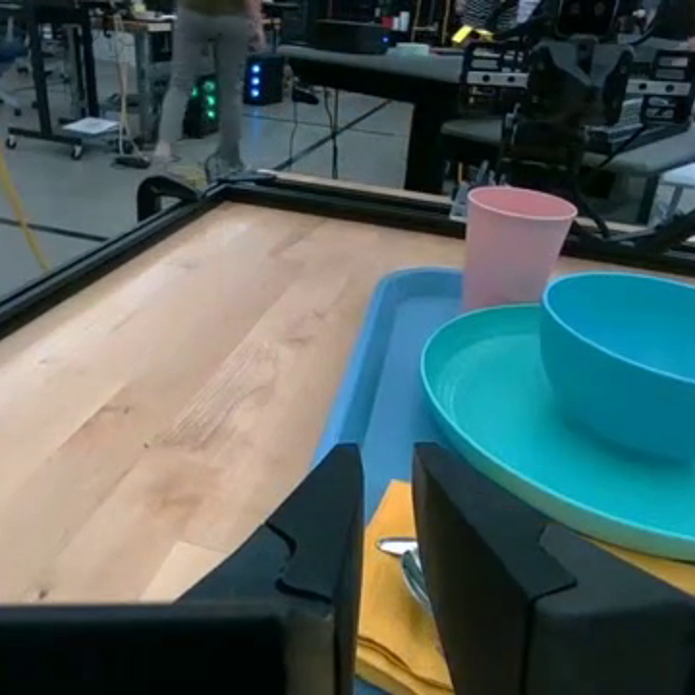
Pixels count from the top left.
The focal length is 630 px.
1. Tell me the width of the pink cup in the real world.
6.7cm.
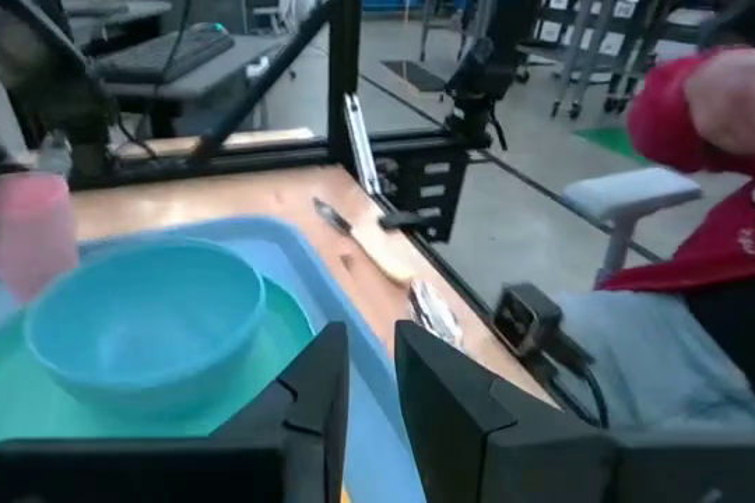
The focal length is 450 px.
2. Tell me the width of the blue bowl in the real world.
14.3cm.
